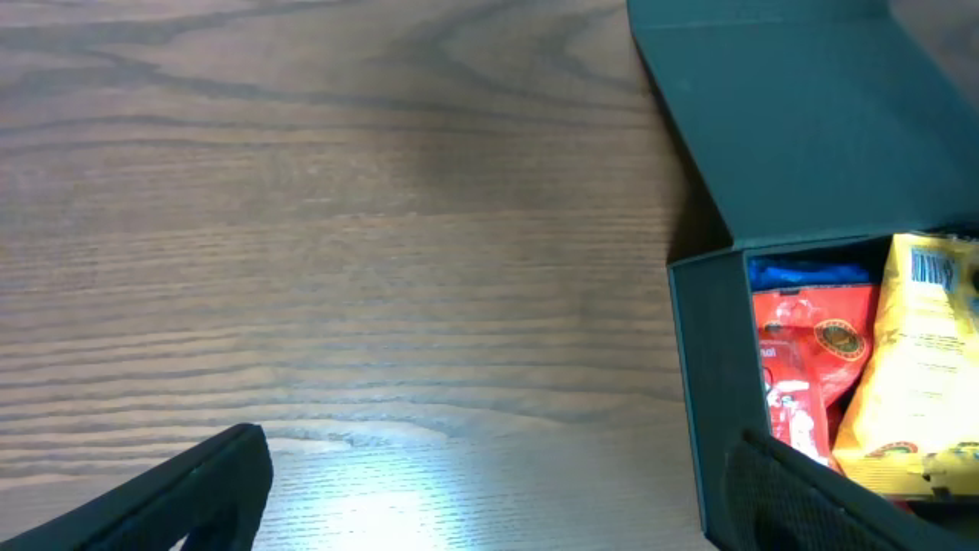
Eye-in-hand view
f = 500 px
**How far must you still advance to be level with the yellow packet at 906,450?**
around 142mm

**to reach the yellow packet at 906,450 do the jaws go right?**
yes

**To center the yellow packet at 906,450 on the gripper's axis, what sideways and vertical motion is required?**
right: 241mm / down: 145mm

